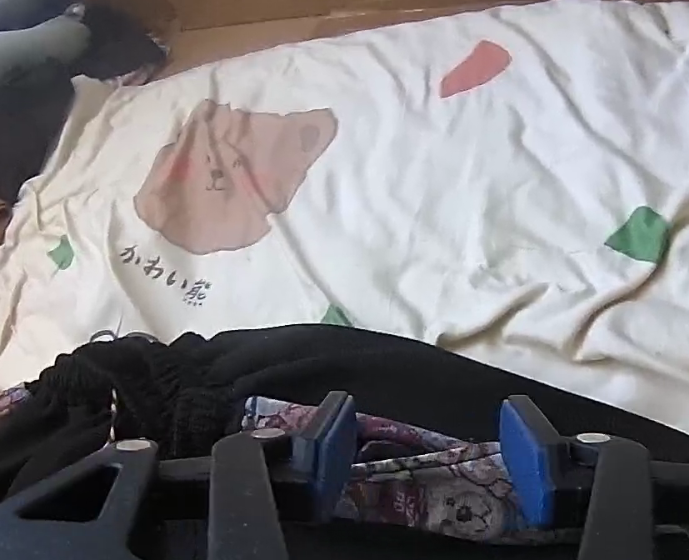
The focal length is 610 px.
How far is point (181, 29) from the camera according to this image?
936mm

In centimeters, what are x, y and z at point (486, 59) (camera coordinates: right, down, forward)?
(12.8, -20.5, 54.0)

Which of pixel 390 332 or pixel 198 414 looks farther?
pixel 390 332

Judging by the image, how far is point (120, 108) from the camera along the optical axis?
2.560 feet

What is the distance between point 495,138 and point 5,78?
69.7 centimetres

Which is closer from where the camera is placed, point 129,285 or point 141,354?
point 141,354

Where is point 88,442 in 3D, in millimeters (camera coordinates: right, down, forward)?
(-174, 108, 381)

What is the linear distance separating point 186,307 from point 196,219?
104 millimetres

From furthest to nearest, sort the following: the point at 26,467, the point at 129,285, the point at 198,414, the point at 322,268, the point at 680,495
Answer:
1. the point at 129,285
2. the point at 322,268
3. the point at 26,467
4. the point at 198,414
5. the point at 680,495

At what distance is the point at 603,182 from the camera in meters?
0.402

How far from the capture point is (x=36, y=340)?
56.3 cm

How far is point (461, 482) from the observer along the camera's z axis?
0.840 feet

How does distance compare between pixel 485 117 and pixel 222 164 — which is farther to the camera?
pixel 222 164

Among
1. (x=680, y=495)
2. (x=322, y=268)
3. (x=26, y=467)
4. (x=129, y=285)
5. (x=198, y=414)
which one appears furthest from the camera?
(x=129, y=285)

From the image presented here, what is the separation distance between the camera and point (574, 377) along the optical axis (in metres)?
0.332

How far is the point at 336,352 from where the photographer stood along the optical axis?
370 mm

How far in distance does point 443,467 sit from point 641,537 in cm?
20.3

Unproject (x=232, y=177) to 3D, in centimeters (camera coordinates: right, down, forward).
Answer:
(-10.8, -9.7, 58.0)

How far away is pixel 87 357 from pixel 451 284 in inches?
10.26

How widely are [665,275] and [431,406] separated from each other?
0.536 feet

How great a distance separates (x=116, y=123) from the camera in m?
0.759

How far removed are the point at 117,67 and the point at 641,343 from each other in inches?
32.24

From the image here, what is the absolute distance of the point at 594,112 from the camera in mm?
444
